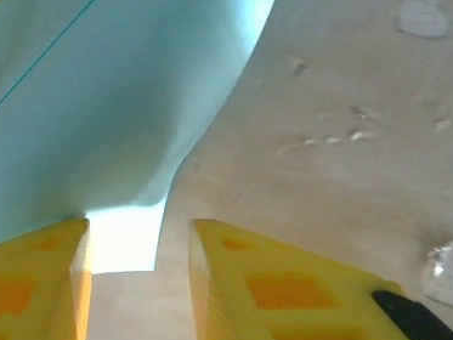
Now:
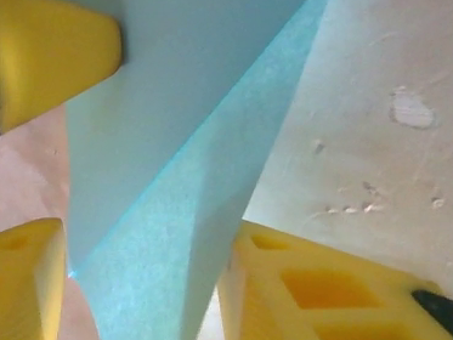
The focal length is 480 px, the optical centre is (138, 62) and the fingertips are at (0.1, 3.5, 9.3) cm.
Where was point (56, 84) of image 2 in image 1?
out of view
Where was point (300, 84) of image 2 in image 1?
out of view
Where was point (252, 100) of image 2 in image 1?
[218, 10]
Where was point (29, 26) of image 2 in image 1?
out of view
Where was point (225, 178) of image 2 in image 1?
[174, 108]
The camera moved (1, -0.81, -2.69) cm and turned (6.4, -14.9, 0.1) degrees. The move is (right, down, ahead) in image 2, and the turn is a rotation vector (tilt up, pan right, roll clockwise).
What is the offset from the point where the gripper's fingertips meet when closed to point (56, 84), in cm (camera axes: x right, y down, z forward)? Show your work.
In image 1: out of view, so can't triangulate
Depth ≈ 11.9 cm
Right of the camera = (x - centre x) · depth / focal length = (56 - 138) · 11.9 / 480 = -2.0 cm
Down from the camera = (y - centre y) · depth / focal length = (84 - 62) · 11.9 / 480 = 0.5 cm
Offset = (right, down, depth) - fingertips = (-2.0, 0.5, 11.9) - (0.1, 3.5, 9.3) = (-2.1, -3.0, 2.6) cm
Between the fingers? no
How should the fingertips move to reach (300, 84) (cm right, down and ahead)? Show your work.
In image 1: out of view, so can't triangulate
Depth ≈ 9.9 cm
Right of the camera = (x - centre x) · depth / focal length = (300 - 138) · 9.9 / 480 = 3.3 cm
Down from the camera = (y - centre y) · depth / focal length = (84 - 62) · 9.9 / 480 = 0.5 cm
Offset = (right, down, depth) - fingertips = (3.3, 0.5, 9.9) - (0.1, 3.5, 9.3) = (3.2, -3.0, 0.6) cm
Between the fingers? no
